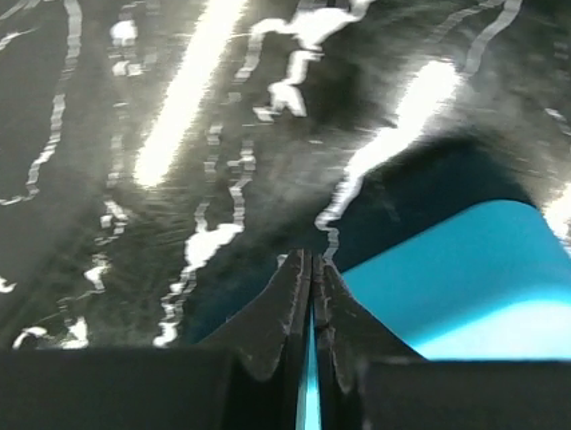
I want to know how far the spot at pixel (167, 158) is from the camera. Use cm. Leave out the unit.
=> 19.4
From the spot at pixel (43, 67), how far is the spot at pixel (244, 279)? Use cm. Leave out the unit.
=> 10.8
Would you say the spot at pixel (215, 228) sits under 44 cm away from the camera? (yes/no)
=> Yes.
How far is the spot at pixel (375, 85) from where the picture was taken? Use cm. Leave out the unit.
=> 17.3
